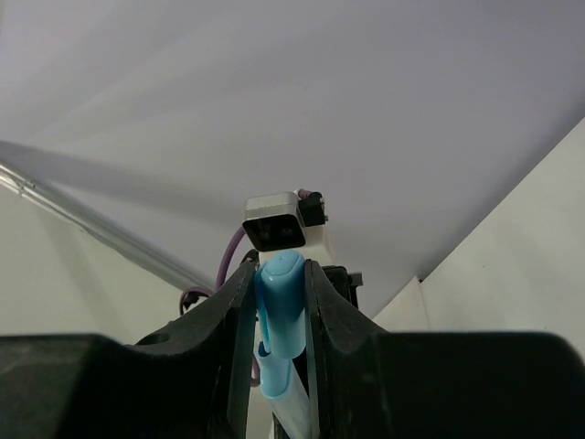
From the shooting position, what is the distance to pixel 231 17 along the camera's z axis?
55.7cm

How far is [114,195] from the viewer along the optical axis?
730 millimetres

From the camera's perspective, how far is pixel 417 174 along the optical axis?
62.9 centimetres

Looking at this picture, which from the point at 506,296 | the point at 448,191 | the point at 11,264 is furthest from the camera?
the point at 11,264

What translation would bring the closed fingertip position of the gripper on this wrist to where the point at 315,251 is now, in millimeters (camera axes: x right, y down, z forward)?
(22, 4, 130)

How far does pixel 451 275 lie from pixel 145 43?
2.074 ft

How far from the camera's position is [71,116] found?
26.13 inches

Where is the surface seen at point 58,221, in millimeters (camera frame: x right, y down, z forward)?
(-502, -1, 762)

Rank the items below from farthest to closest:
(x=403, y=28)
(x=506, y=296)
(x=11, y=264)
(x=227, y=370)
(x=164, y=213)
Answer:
1. (x=11, y=264)
2. (x=164, y=213)
3. (x=403, y=28)
4. (x=506, y=296)
5. (x=227, y=370)

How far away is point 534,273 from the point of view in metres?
0.432

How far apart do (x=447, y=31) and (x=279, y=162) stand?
33.1 cm

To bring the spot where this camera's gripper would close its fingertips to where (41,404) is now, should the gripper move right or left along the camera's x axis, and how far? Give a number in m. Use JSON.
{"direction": "left", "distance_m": 0.016}

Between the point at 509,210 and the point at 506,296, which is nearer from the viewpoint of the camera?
the point at 506,296

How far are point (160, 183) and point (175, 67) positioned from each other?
218 millimetres

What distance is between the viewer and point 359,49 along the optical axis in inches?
21.98

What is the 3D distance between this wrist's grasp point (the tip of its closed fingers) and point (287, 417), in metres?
0.088

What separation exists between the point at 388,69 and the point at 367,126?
94 mm

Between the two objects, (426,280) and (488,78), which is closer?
(488,78)

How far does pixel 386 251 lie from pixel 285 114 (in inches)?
12.67

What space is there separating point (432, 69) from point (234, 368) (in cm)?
58.1

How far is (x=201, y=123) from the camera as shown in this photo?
63.8 cm

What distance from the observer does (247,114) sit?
0.621m

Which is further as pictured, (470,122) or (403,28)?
(470,122)

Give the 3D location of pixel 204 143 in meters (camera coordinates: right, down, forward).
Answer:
(-0.163, -0.143, 0.652)

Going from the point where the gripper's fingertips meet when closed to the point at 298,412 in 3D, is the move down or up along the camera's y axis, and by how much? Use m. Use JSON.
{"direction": "down", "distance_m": 0.077}

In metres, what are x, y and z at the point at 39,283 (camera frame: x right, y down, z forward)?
(-0.606, 0.145, 0.850)

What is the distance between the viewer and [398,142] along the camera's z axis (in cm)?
61.0
